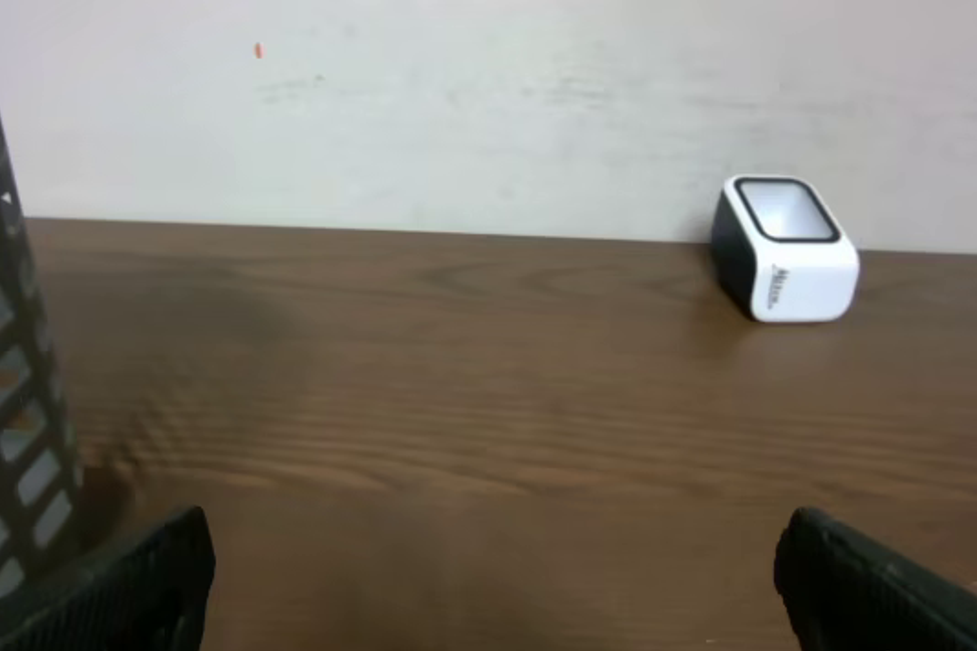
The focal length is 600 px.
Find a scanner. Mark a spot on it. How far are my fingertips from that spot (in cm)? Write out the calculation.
Where the fingertips would meet: at (484, 540), depth ~ 9.5 cm
Scanner: at (789, 247), depth ~ 46.3 cm
Forward = object depth - fingertip depth = 46.3 - 9.5 = 36.8 cm
Right of the fingertips ~ 23.4 cm
Down from the fingertips ~ -9.8 cm
Distance = sqrt(forward**2 + right**2 + down**2) = sqrt(36.8**2 + 23.4**2 + (-9.8)**2) = 44.7 cm
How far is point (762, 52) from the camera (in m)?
0.53
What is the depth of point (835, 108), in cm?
55.2
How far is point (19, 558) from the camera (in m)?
0.21
